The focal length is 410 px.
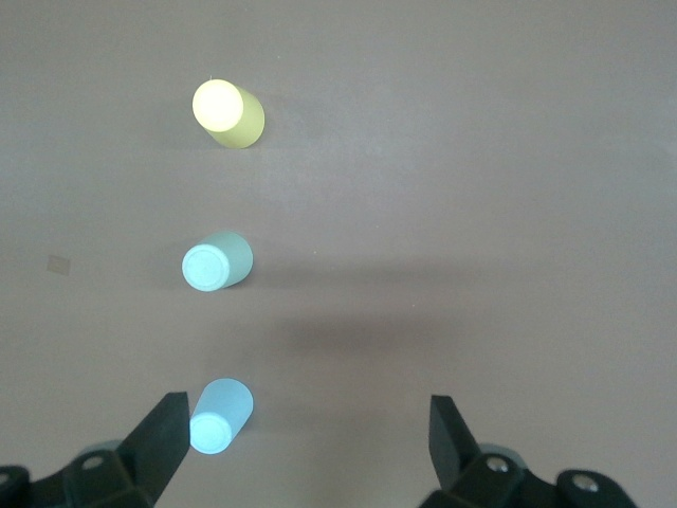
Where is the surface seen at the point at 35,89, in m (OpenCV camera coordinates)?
(-0.397, -0.216, 0.527)

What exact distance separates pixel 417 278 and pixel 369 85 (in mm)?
263

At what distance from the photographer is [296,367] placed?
0.58 metres

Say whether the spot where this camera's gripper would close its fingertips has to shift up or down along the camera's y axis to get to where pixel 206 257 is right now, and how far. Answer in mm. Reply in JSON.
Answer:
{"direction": "up", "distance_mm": 57}

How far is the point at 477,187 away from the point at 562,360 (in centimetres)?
27.5

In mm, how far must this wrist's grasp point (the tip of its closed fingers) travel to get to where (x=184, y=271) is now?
358

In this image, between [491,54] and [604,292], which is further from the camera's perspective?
[604,292]

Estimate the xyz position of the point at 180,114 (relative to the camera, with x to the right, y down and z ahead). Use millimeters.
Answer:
(-210, -184, 532)

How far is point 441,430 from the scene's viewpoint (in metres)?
0.13

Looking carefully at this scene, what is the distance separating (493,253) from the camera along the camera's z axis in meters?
0.56

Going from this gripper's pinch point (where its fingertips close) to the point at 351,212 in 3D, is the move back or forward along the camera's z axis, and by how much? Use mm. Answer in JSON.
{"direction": "forward", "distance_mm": 385}

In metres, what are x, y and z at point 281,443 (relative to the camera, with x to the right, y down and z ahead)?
(-0.087, 0.276, 0.597)

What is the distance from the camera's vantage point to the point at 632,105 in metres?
0.53

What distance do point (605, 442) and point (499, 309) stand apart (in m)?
0.26

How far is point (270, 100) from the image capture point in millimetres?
529

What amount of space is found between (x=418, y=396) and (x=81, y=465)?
0.53 metres

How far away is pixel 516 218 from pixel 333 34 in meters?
0.34

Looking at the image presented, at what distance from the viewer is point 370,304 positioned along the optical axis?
56.7 centimetres

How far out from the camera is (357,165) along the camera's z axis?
1.772 feet

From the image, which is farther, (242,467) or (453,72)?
(242,467)

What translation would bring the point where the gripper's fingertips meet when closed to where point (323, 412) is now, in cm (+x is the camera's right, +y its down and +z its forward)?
(-1.5, 16.6, 42.6)

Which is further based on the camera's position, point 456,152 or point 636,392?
point 636,392

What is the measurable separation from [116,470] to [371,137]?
1.603ft

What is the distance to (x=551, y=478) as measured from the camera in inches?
23.73

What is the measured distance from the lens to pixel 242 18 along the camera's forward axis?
0.52m
